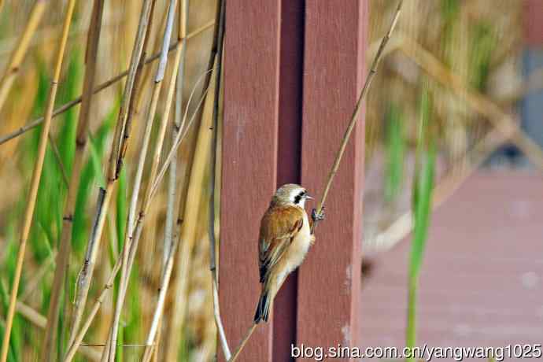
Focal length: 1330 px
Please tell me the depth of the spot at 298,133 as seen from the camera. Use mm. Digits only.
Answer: 764
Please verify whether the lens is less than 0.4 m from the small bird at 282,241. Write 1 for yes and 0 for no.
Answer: 0
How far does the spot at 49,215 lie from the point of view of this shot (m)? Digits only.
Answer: 0.787
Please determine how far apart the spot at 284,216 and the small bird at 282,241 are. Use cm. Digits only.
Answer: 1.4
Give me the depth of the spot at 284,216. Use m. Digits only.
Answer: 0.730
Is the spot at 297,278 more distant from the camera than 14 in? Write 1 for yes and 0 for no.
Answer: 1
